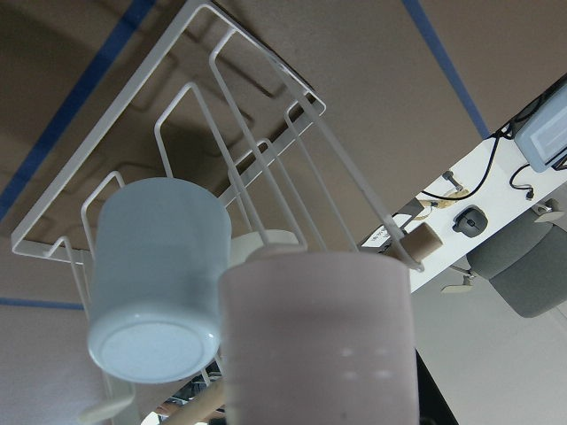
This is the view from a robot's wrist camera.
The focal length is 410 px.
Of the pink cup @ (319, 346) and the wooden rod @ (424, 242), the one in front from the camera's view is the pink cup.
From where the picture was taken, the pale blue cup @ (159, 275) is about 17.5 cm away.
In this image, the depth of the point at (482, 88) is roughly 41.0 cm.
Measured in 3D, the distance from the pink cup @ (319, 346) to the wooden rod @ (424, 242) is 9.2 cm.
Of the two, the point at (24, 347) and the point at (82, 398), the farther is the point at (82, 398).
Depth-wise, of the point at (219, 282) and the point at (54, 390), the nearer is the point at (219, 282).
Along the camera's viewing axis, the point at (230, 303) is 12.4 cm out.
